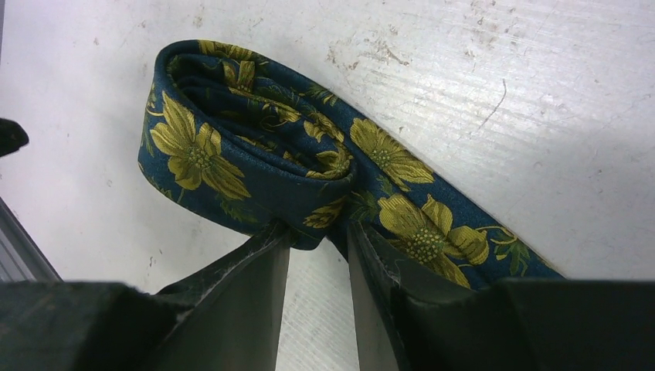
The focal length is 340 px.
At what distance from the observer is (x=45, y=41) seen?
1.104 ft

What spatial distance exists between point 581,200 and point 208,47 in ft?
0.51

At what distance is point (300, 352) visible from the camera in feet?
0.60

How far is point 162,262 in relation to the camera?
0.25m

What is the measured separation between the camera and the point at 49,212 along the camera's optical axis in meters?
0.35

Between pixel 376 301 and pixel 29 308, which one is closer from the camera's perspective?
pixel 29 308

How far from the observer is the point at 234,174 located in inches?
4.89

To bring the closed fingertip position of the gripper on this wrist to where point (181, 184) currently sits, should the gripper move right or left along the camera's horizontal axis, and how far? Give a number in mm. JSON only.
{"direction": "left", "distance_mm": 54}

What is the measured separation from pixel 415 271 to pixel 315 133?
7.9 cm

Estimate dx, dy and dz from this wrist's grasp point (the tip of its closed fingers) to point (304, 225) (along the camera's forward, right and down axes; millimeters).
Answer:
(-15, -5, -2)

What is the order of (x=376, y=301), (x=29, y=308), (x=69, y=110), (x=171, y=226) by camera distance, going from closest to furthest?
(x=29, y=308), (x=376, y=301), (x=171, y=226), (x=69, y=110)

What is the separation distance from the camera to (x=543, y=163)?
120 mm

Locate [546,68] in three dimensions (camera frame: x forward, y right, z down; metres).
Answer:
(0.118, 0.079, -0.042)

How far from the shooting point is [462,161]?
0.14 meters

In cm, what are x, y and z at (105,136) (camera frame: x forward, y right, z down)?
(28.3, -18.7, -4.1)

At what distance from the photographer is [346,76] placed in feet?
0.53

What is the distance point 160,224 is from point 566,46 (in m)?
0.26

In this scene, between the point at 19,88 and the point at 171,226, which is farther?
the point at 19,88

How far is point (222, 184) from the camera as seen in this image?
0.13 meters

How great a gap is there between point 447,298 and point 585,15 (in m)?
0.11

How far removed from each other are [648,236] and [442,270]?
0.214 feet

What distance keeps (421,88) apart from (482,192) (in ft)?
0.16

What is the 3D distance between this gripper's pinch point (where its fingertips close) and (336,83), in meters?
0.07

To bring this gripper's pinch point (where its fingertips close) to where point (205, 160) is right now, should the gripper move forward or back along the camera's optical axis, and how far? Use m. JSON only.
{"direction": "back", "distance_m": 0.025}

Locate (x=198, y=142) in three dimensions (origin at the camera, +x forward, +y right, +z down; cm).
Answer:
(12.2, -4.6, -1.5)

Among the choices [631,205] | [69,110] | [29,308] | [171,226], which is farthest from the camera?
[69,110]

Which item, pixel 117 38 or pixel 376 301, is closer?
pixel 376 301
